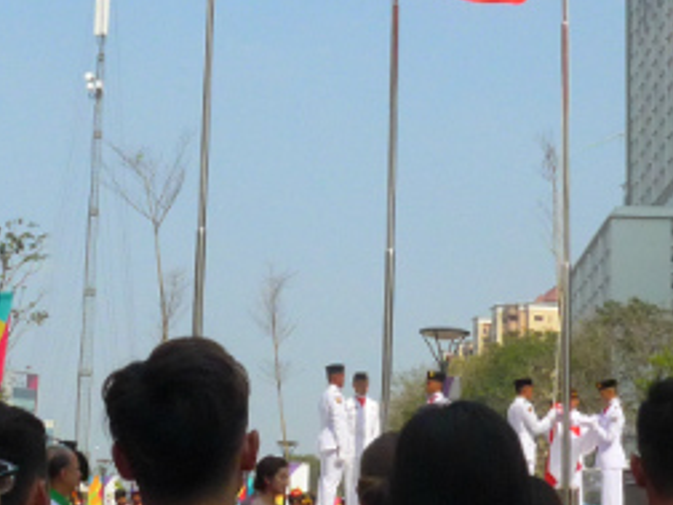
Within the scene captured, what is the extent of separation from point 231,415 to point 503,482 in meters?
0.54

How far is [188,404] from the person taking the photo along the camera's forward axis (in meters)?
2.67

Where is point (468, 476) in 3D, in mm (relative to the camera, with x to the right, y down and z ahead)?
(237, 401, 2902)

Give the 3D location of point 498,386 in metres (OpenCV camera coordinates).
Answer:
(7.46, 6.16, 74.91)

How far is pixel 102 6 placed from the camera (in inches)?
1750

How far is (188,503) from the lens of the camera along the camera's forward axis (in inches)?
104

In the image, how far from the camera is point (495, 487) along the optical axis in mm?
2897

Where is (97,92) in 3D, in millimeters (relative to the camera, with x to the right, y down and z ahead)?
(-6101, -4094, 41715)

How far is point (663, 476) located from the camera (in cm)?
330

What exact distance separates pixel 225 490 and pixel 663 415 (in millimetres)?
1069

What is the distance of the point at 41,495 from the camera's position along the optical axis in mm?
4092

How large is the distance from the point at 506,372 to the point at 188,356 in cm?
7307

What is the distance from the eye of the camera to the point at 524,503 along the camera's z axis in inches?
117

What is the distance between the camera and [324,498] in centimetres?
1907

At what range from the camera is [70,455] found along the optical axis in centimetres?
680
